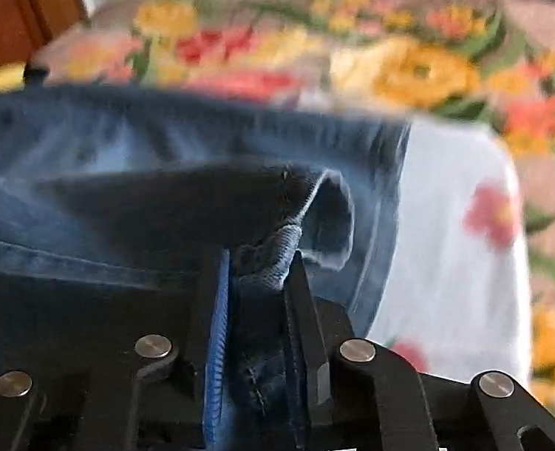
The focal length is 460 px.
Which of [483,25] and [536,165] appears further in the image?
[483,25]

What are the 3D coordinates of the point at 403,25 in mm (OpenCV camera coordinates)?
(320, -482, 1019)

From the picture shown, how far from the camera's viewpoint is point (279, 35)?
1.056m

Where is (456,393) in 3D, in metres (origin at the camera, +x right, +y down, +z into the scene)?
(0.032, 0.031, 0.074)

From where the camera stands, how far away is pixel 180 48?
1088 mm

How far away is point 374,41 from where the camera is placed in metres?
0.983

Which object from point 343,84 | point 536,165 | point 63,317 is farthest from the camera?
point 343,84

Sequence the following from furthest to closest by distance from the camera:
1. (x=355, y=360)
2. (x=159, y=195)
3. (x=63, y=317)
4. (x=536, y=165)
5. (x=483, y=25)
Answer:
(x=483, y=25)
(x=536, y=165)
(x=159, y=195)
(x=63, y=317)
(x=355, y=360)

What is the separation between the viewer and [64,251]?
0.147 m

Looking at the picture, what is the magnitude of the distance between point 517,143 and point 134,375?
30.26 inches

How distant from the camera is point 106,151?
35.3 cm

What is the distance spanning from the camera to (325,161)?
32.1 cm

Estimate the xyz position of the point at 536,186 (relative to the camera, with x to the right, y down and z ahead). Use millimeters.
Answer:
(398, -43, 620)

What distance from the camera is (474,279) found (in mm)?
250

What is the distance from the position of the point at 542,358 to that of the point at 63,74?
3.620 feet

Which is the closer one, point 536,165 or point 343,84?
point 536,165

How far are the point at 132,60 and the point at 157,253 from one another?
1046 mm

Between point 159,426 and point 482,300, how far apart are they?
0.720ft

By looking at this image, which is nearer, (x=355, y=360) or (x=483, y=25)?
(x=355, y=360)

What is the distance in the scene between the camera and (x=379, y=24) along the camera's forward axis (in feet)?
3.399

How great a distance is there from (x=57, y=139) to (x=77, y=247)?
271 mm

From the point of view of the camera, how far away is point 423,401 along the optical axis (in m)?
0.069

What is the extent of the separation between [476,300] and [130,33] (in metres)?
1.178
